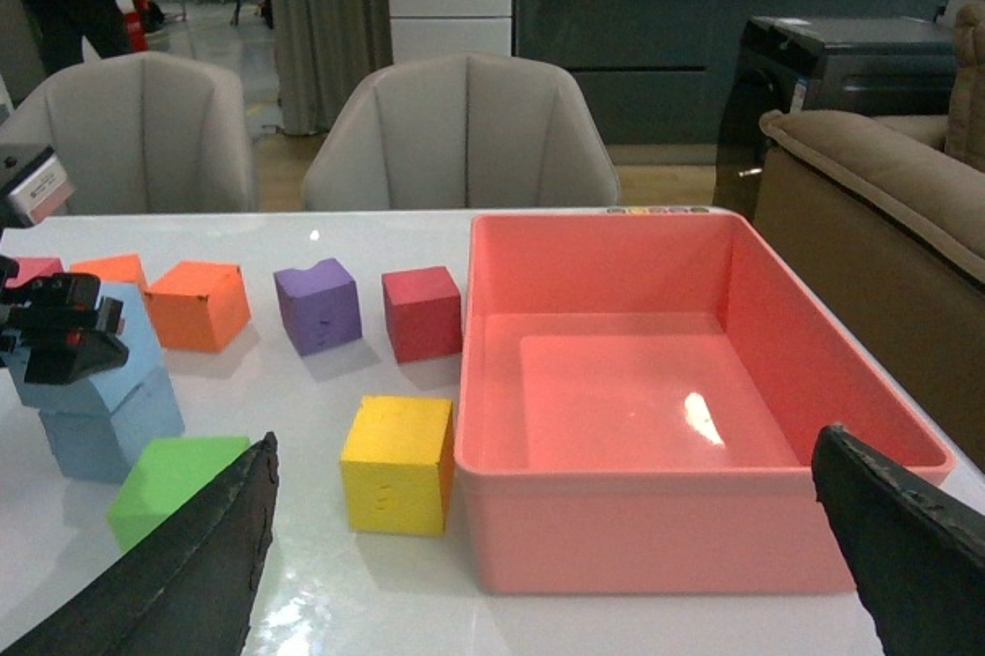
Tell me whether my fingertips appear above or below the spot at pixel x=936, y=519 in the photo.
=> The fingertips appear above the spot at pixel x=936, y=519 in the photo.
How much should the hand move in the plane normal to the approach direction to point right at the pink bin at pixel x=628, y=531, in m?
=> Move the gripper 0.075 m right and 0.198 m down.
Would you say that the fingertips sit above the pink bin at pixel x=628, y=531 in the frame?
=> Yes.
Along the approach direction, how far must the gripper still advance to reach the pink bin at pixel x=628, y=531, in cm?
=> It's 15.3 cm.
